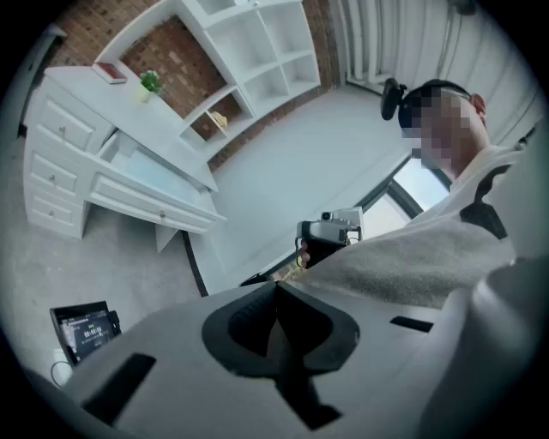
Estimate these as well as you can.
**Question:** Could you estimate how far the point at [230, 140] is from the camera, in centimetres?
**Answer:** Roughly 86.4 centimetres from the viewpoint.

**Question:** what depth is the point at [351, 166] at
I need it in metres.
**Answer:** That's 0.837 metres.

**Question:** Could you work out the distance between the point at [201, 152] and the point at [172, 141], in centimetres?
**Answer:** Straight line: 35.5 centimetres.

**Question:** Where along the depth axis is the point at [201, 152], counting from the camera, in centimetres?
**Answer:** 90.2 centimetres or so.

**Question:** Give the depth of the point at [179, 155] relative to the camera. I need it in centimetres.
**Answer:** That's 55.4 centimetres.

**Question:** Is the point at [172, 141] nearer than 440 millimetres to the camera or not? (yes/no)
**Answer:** no

